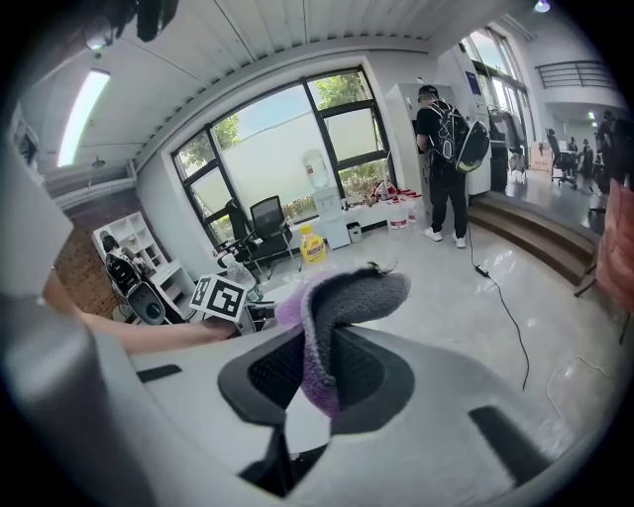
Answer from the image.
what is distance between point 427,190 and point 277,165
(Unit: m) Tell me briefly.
2.20 metres or so.
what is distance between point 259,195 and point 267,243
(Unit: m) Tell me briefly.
0.95 metres or so.
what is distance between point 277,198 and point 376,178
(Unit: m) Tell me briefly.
1.62 metres or so.
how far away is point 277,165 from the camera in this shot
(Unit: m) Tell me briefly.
2.17 metres, roughly.
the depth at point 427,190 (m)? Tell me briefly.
1.58 metres from the camera.
